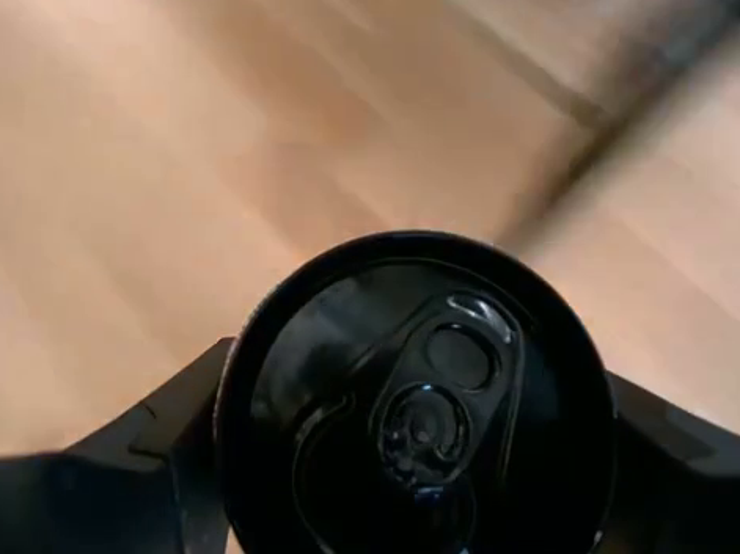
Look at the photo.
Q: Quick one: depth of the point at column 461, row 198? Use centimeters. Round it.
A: 29
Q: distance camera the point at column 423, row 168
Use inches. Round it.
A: 12
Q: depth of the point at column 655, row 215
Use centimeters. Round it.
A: 29
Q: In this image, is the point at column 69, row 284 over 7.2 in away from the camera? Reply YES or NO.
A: YES.
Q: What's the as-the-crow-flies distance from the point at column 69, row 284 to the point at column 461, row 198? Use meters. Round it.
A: 0.24
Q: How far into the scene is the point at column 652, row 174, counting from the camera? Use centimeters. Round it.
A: 29
